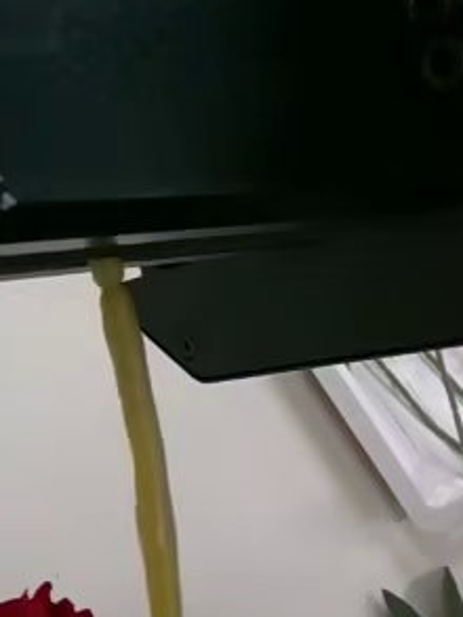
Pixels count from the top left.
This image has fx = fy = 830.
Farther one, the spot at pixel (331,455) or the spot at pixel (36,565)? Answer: The spot at pixel (331,455)
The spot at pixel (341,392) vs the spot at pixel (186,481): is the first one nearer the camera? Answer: Nope
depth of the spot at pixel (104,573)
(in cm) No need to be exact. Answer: Approximately 46 centimetres
